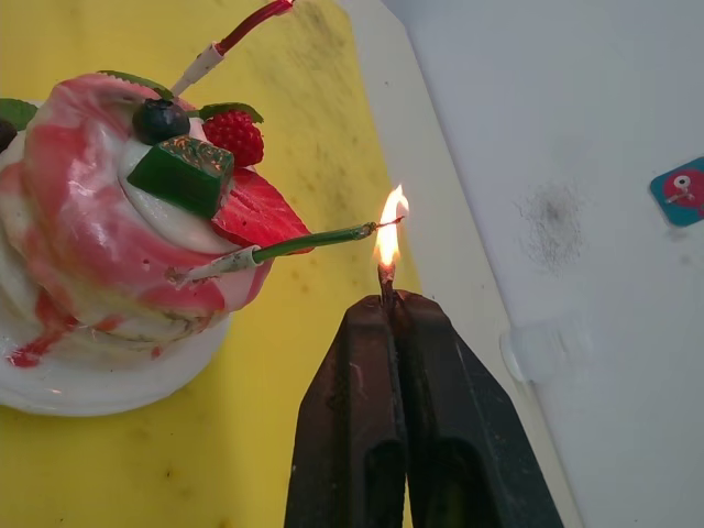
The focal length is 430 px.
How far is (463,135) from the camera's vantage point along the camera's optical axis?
692 mm

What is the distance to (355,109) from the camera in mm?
424

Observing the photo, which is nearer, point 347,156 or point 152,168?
point 152,168

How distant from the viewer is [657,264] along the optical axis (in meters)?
0.515

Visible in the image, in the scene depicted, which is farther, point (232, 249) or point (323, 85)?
point (323, 85)

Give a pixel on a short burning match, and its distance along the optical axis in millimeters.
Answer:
(387,282), 103 millimeters

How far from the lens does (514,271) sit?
0.612 meters

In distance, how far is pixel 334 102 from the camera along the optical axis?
1.294 feet

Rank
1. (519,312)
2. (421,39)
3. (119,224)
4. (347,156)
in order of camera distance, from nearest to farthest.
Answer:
1. (119,224)
2. (347,156)
3. (519,312)
4. (421,39)

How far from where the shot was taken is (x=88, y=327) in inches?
4.86

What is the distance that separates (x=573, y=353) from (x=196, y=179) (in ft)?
1.855

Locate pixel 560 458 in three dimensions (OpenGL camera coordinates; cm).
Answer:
(26.5, -25.4, -54.3)

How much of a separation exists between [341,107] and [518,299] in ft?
1.228

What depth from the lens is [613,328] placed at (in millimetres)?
530

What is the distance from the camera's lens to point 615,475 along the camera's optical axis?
1.667 ft

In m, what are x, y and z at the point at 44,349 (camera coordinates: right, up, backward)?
(-0.095, -0.027, -0.129)

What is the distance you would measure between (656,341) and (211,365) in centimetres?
52.9

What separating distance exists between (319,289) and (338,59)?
0.280 m
